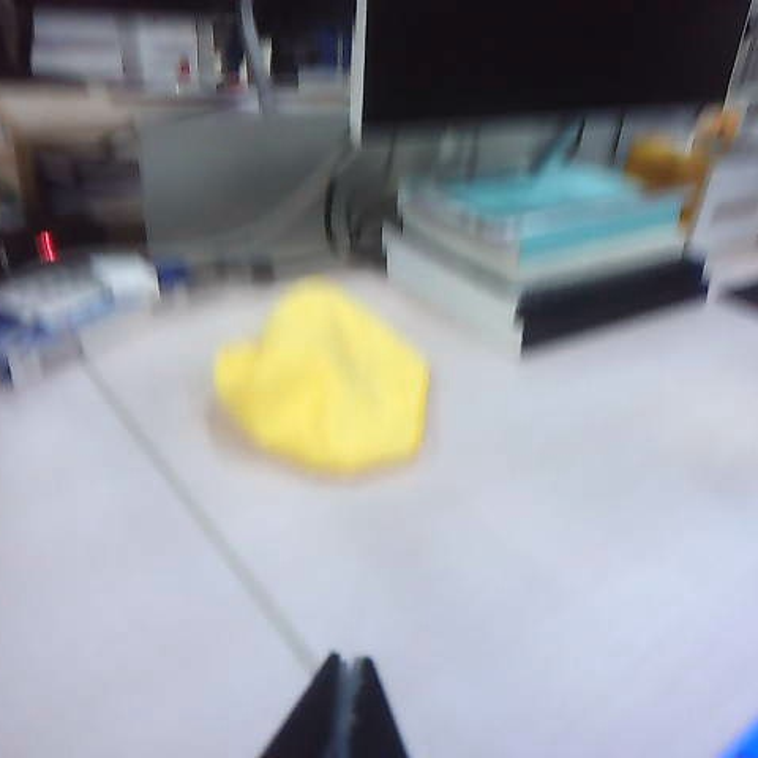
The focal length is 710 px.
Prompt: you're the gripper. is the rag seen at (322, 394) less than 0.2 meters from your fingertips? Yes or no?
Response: no

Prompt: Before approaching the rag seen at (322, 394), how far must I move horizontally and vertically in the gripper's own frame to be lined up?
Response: left: 0.060 meters, down: 0.165 meters

